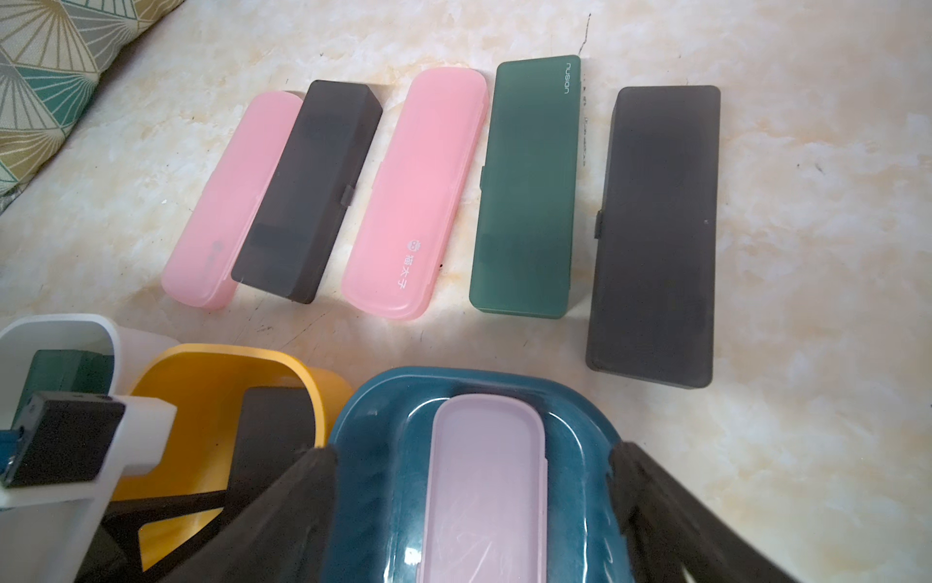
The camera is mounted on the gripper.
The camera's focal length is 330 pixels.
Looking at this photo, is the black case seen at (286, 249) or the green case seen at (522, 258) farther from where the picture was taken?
The black case.

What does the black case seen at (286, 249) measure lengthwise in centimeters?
20.2 cm.

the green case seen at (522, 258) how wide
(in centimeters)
7.3 cm.

